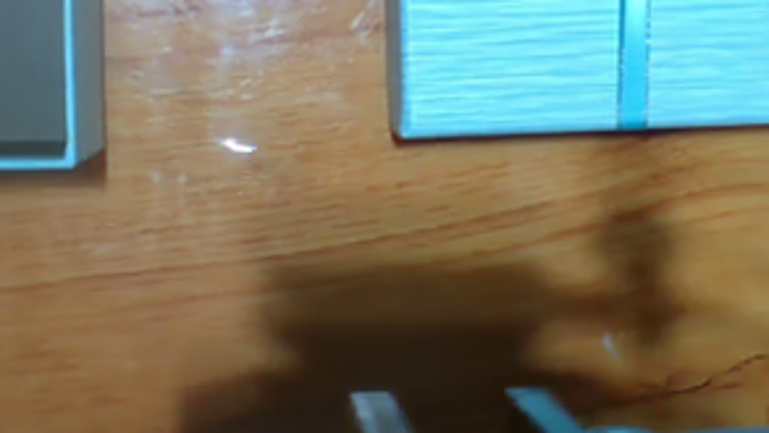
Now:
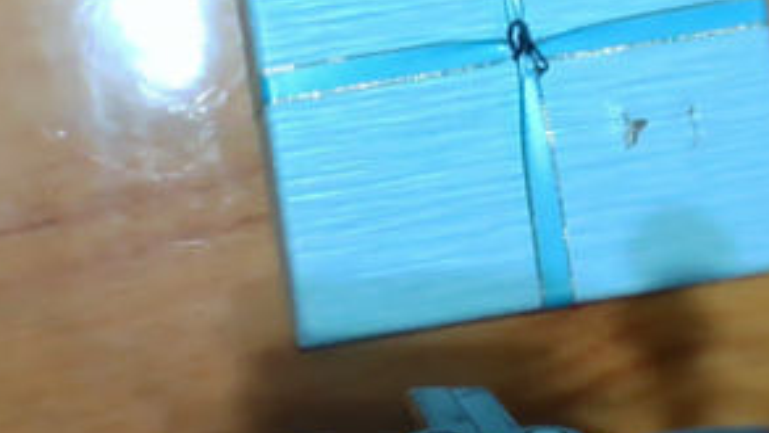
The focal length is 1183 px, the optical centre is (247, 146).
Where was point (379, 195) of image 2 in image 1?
[488, 13]
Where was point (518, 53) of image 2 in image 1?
out of view
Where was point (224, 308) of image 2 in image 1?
[335, 102]
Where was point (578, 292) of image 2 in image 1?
[651, 118]
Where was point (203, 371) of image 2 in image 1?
[310, 154]
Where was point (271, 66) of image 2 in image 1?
out of view
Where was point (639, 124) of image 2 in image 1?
out of view
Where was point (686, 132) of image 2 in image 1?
out of view
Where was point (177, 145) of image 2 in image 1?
out of view
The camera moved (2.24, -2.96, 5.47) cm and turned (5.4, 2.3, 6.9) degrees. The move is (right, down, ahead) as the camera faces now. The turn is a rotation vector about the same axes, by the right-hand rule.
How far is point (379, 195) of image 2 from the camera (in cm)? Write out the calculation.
In image 1: (488, 13)
Lens distortion: small
Without the rotation = (488, 13) rotated by (-5.4, -2.3, -6.9) degrees = (427, 101)
Shift in y = 101 - 195 = -94 px
Pixels from centre = 101 - 146 = -45 px
Depth = (focal length * move down - pixels from centre * move ahead) / shift = (1183 * (-2.96) - (-45) * 5.47) / (-94) = (-3501.68 - (-246.15)) / (-94) = -3255.53 / (-94) = 34.6 cm
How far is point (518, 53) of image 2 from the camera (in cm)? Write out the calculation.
In image 1: out of view, so can't triangulate
Estimated depth ~ 34.5 cm
